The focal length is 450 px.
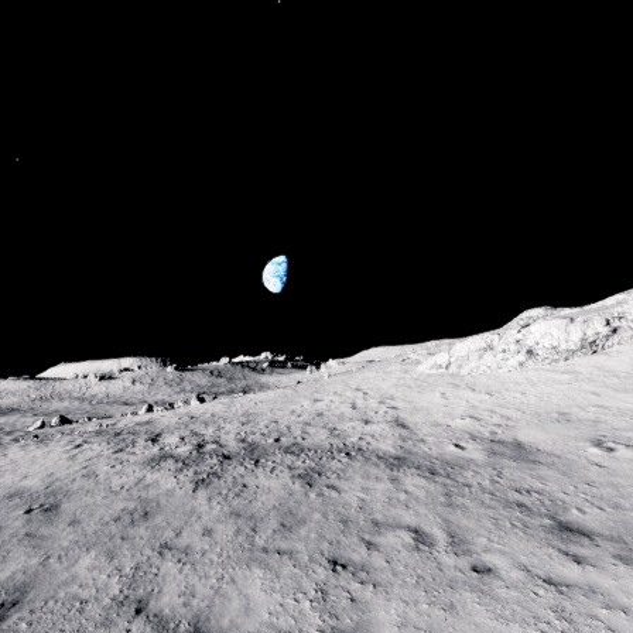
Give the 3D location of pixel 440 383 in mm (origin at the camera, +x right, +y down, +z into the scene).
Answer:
(7716, 4302, 28157)

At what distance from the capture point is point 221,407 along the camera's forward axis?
126 ft

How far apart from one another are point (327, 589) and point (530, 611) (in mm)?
3531

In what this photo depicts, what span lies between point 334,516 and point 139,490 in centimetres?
702

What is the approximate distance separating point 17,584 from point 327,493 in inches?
302

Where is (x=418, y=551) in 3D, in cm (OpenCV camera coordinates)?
(221, 512, 967)

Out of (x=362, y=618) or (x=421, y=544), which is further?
(x=421, y=544)

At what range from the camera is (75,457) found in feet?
71.8

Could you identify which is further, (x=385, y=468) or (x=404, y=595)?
(x=385, y=468)

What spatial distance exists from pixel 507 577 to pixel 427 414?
44.0 ft

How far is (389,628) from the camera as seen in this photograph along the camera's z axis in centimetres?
734

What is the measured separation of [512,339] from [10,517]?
24.7m

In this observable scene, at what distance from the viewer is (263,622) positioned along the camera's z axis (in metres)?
7.66

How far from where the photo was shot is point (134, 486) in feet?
50.2

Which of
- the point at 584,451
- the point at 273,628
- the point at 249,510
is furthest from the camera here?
the point at 584,451

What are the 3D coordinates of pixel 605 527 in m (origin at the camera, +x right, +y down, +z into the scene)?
(6.40, 4.72, 9.93)

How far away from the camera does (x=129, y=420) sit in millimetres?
41440

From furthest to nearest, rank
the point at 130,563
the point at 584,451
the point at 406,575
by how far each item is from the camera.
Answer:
the point at 584,451 > the point at 130,563 > the point at 406,575

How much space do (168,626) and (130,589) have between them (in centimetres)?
160

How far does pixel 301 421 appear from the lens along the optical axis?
2498cm

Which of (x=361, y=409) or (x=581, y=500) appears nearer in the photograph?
(x=581, y=500)

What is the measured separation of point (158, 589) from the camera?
8732mm

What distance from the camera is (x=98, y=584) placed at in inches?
357
